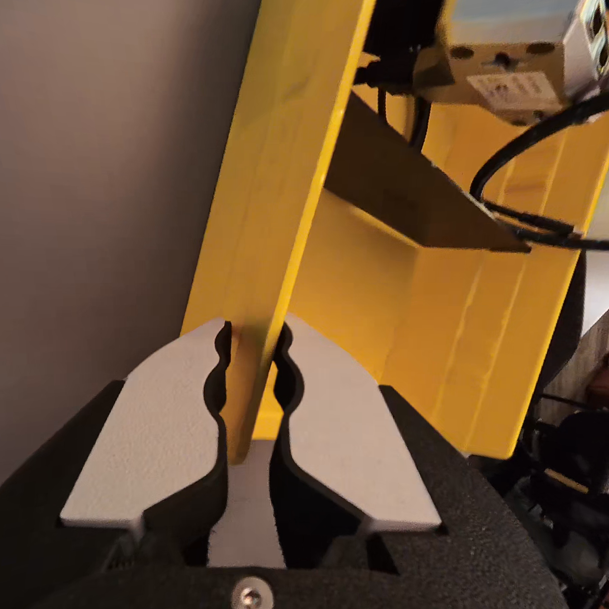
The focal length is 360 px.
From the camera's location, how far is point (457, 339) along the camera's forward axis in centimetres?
28.8

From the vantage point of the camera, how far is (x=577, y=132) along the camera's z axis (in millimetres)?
275

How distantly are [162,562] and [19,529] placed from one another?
2.6cm

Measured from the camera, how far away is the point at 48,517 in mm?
53

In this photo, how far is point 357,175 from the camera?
0.689ft

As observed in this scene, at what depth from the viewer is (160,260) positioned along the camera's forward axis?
0.186m

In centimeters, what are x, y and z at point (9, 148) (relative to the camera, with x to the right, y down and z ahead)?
(-12.1, -6.3, 14.0)

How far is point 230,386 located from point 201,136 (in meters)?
0.135

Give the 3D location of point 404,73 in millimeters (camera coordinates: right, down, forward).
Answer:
(43, -107, 195)

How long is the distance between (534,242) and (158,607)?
0.904 ft

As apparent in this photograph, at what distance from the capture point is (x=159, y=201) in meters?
0.183

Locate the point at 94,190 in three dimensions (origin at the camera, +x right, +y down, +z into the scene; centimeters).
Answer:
(-9.9, -5.1, 16.3)

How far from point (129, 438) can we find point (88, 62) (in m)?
0.168

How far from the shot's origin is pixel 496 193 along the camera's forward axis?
295mm

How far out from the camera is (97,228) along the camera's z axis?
0.540 ft

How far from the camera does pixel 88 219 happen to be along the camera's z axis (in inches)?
6.36
